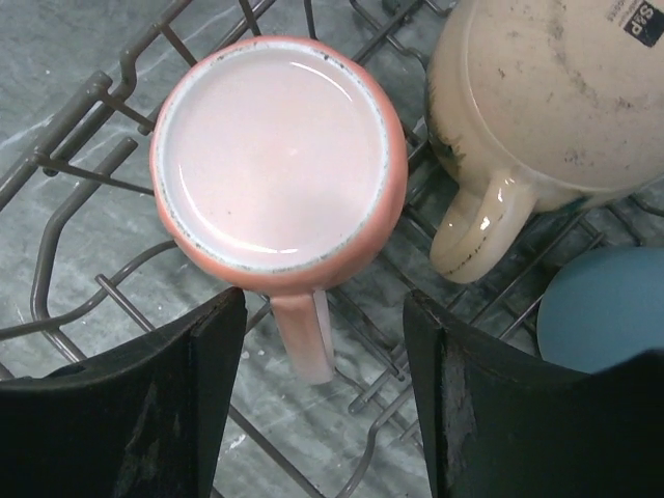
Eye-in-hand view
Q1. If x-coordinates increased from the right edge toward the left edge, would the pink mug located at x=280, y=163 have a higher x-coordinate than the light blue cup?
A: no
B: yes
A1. B: yes

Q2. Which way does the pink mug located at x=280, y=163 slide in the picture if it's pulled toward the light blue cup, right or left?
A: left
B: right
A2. B: right

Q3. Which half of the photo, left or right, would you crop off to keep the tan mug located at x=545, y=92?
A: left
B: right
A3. A: left

